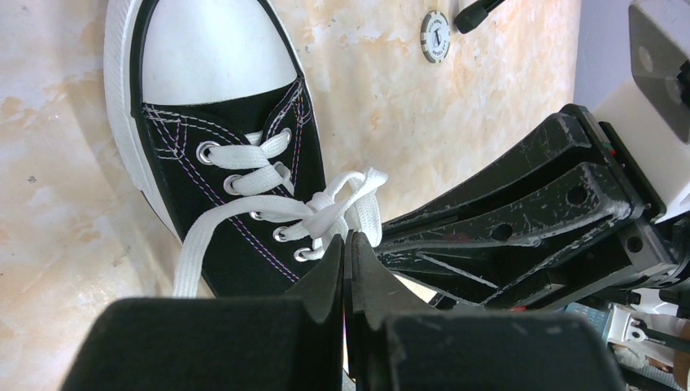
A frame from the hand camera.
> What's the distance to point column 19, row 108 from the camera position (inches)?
4.9
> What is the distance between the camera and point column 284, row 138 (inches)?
6.3
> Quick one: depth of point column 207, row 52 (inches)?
5.0
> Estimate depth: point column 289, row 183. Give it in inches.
6.4
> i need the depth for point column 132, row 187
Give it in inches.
6.0
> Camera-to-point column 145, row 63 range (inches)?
4.7
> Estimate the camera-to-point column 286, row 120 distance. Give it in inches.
6.4
